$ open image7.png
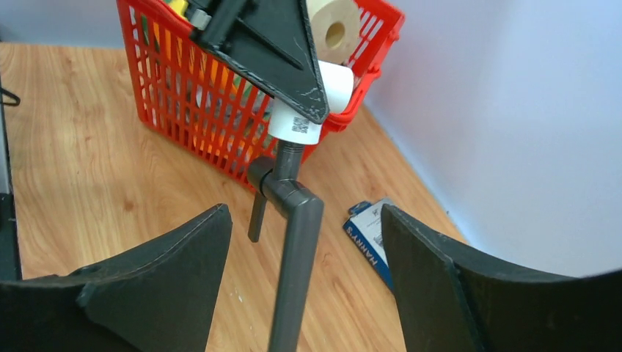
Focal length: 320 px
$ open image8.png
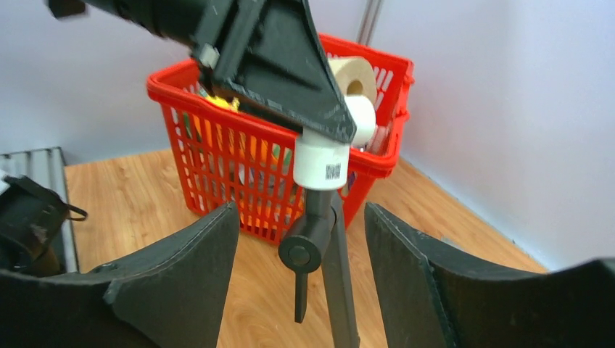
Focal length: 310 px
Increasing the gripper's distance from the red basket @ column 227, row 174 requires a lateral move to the right.
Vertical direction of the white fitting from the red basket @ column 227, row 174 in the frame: up
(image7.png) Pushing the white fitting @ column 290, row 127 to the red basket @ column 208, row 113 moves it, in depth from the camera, farther
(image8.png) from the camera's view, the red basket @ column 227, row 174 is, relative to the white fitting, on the left.
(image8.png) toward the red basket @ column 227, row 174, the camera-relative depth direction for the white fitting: farther
